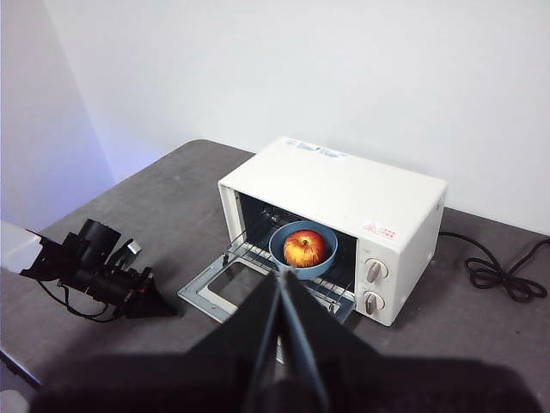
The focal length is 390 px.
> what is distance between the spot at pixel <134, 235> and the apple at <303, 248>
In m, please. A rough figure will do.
0.48 m
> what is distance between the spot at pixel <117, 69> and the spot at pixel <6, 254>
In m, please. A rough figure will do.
0.95 m
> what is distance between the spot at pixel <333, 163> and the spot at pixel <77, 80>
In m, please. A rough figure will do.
1.21 m
